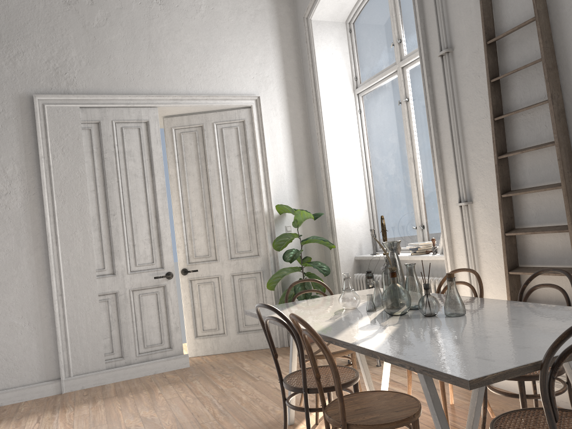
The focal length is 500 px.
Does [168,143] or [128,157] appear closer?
[128,157]

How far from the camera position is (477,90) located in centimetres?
354

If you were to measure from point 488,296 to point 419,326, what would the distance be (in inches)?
62.0

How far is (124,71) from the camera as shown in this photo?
5.26 meters

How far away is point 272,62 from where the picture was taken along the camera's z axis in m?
5.93

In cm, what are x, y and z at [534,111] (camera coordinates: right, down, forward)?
(157, -68, 312)

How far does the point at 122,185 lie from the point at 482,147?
354 centimetres

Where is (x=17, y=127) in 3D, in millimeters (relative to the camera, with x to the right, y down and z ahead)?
(-2623, -894, 4831)

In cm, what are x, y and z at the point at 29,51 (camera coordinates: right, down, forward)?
(-255, -166, 493)

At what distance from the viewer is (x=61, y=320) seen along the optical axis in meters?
4.85

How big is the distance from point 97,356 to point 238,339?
154 cm

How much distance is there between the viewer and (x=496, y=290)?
3541 mm

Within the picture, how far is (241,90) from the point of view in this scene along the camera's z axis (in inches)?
226

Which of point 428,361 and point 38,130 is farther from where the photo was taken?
point 38,130

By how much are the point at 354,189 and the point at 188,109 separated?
83.9 inches

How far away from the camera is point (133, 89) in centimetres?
529

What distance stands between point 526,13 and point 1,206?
467 centimetres

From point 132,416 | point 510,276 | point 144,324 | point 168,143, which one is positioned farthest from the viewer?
point 168,143

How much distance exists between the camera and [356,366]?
11.2 ft

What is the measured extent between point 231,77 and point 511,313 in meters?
4.30

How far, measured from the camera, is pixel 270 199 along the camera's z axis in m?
5.75

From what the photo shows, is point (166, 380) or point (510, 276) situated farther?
point (166, 380)

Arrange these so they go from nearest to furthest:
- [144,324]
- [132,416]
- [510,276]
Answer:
[510,276] → [132,416] → [144,324]
